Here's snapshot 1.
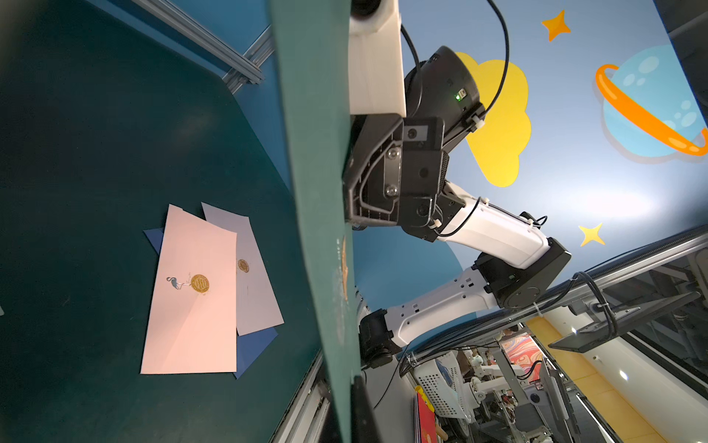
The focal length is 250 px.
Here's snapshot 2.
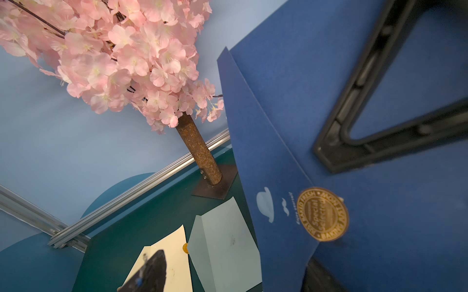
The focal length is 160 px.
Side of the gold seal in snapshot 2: right.
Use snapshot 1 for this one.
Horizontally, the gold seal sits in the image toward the left.
